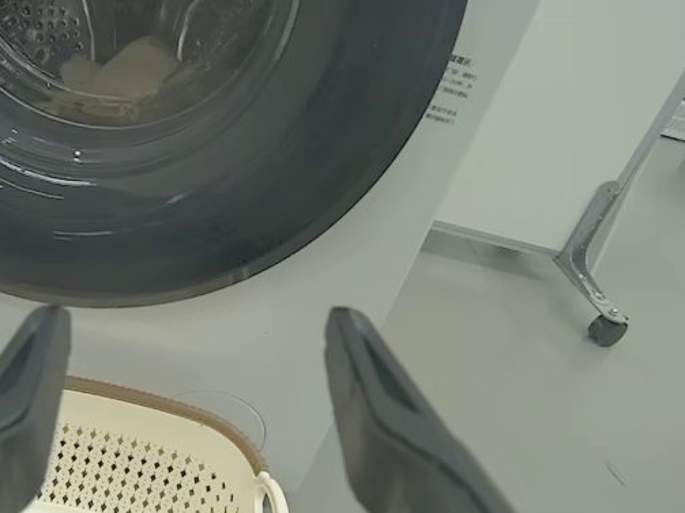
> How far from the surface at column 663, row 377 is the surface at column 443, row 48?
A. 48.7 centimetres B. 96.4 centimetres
B.
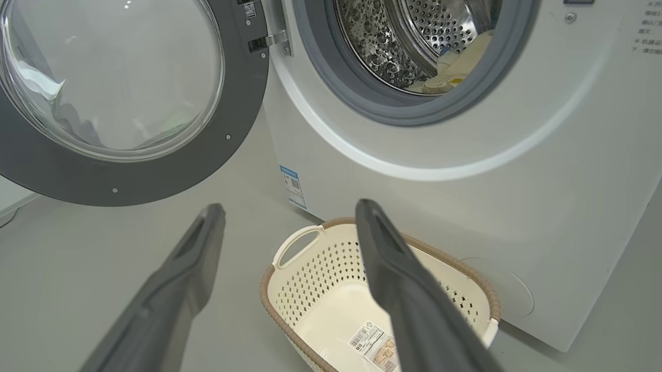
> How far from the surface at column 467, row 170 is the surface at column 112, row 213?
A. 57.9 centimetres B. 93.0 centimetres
B.
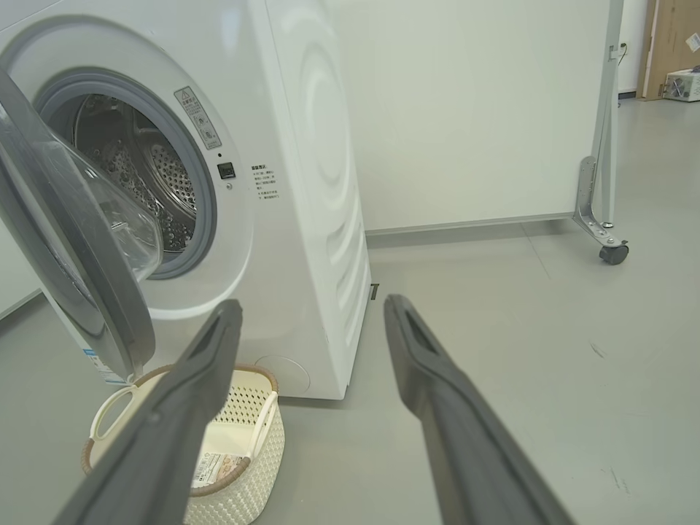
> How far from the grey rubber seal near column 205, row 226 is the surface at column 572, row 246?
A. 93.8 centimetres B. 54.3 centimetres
A.
